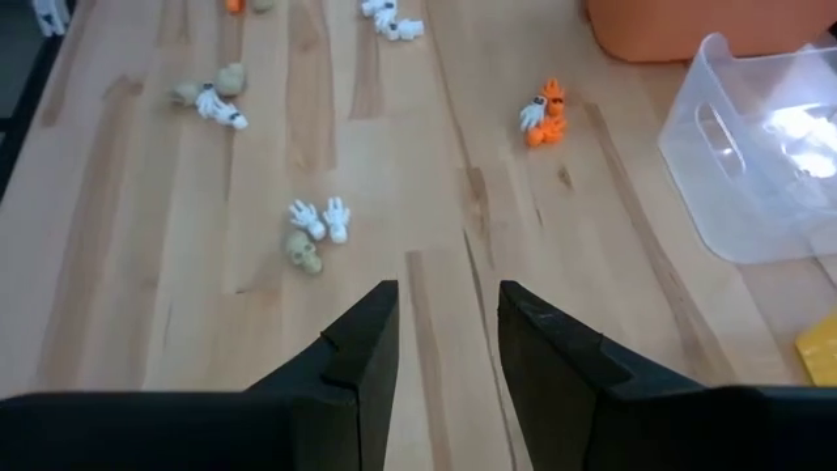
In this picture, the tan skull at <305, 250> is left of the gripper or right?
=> left
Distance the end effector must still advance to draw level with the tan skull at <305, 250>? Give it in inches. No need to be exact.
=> 7
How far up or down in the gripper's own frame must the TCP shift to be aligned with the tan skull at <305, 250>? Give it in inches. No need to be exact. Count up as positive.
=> -2
